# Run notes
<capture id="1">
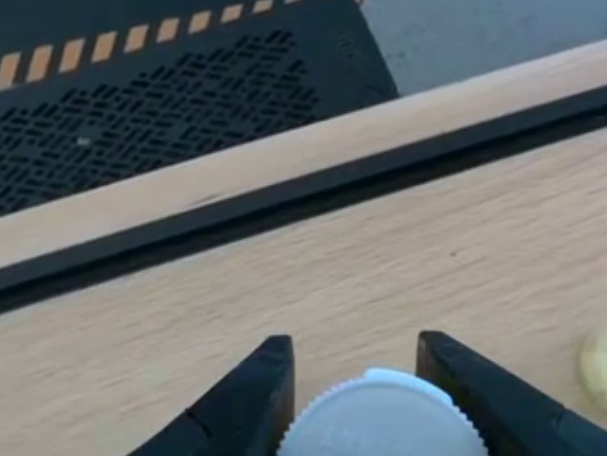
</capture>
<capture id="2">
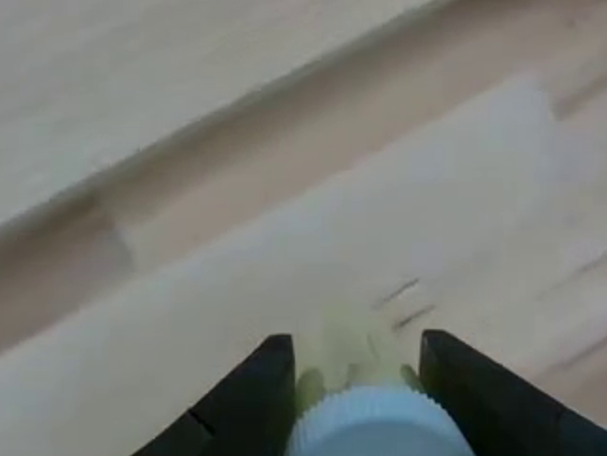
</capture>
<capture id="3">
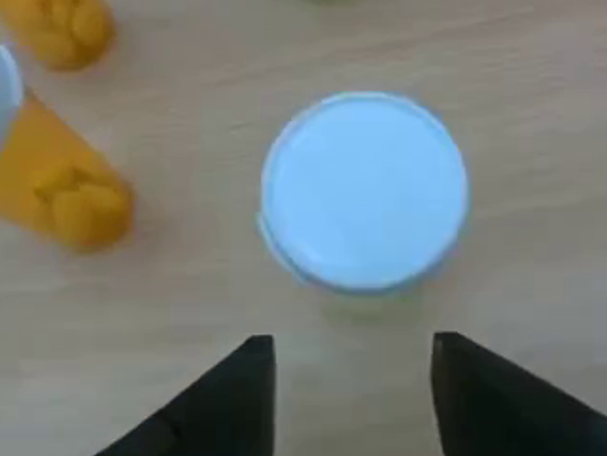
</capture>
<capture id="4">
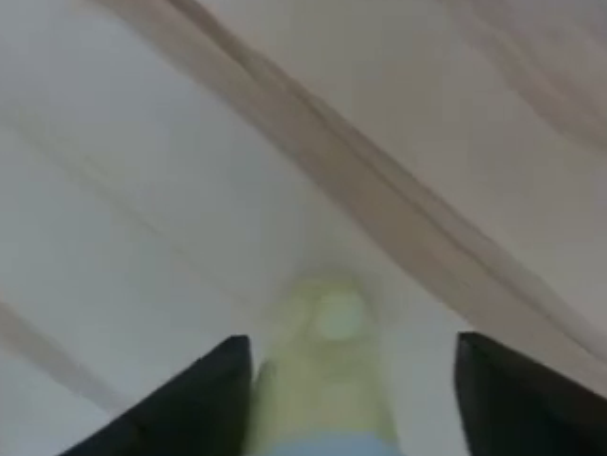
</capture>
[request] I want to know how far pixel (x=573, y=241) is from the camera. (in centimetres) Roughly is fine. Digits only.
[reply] 12
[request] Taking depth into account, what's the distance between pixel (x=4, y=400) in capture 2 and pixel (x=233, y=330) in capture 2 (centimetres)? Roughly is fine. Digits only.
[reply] 7
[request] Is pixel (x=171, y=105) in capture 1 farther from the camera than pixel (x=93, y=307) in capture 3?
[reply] Yes.
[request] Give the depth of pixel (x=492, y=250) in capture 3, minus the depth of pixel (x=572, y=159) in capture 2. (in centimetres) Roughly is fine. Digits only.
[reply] -8
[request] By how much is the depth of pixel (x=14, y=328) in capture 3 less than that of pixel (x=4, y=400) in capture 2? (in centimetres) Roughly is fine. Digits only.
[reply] 4
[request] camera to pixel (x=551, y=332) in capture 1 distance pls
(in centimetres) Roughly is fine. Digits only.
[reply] 14
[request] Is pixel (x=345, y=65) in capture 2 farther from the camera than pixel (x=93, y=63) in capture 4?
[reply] Yes.
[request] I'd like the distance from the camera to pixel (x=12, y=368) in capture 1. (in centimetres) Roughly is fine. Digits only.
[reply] 14
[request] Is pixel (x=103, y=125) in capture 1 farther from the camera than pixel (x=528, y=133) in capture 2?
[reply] Yes.
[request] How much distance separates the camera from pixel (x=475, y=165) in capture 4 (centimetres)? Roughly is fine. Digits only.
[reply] 12
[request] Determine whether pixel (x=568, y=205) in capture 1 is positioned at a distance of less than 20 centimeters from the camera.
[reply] Yes.
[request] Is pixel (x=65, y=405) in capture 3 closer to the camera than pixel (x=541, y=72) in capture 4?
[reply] No.
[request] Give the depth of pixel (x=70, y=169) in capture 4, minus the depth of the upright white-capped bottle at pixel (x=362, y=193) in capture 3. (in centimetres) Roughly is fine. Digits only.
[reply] 5
